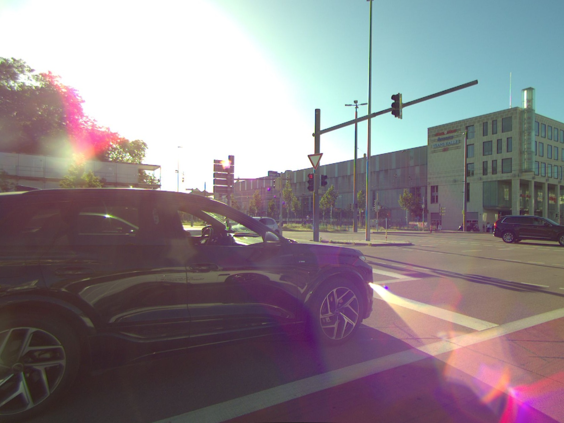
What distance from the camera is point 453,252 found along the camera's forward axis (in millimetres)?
13320

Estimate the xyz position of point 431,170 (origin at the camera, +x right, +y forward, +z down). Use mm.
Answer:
(31422, 71499, -8218)

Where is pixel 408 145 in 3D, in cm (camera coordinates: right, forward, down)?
(2843, 7666, -1416)

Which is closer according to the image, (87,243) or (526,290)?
(87,243)

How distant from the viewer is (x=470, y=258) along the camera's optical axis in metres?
11.5

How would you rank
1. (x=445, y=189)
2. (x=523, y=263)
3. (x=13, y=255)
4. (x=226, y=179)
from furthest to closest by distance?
(x=445, y=189) → (x=226, y=179) → (x=523, y=263) → (x=13, y=255)

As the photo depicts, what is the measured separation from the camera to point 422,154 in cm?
7367

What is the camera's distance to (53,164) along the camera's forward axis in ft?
140

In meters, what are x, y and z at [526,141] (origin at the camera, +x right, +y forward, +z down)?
(41.85, 57.34, -11.52)

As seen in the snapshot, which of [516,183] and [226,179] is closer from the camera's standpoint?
[226,179]

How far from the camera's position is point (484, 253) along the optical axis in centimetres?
1309

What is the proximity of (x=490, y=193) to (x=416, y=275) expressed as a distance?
2516 inches

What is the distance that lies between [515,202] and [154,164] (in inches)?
2329

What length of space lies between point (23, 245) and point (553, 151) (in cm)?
8462

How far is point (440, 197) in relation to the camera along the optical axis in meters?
69.6

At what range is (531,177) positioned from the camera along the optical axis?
6108 cm

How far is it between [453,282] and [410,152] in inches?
2927

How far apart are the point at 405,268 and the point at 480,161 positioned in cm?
6439

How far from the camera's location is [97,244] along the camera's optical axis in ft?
9.23

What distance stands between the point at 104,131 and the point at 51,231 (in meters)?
72.0

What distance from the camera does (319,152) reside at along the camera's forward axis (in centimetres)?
1609

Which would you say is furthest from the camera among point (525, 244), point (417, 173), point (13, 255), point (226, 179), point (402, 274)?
point (417, 173)

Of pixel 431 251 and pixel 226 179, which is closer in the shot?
pixel 431 251
